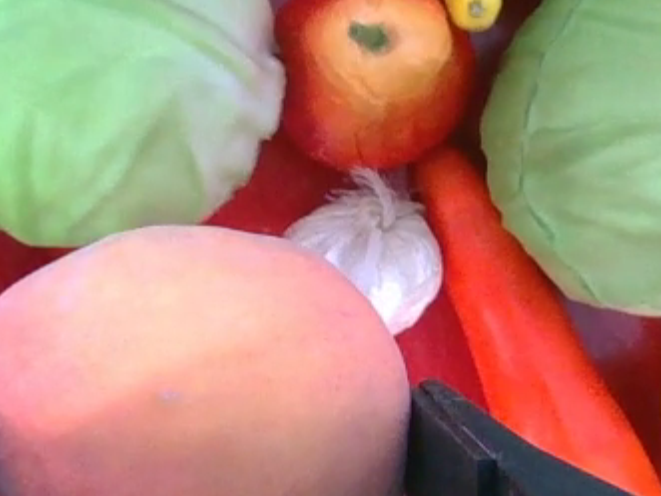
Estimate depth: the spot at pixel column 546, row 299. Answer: ~10.4 inches
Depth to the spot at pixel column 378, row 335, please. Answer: ~5.1 inches
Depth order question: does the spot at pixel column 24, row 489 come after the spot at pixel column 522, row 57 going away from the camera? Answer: Nope
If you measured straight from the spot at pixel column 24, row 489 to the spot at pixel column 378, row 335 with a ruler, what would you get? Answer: ~2.2 inches
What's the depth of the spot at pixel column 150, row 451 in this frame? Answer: ~4.3 inches
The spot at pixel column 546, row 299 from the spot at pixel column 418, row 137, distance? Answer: ~2.5 inches
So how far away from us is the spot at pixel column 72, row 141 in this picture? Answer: ~7.7 inches
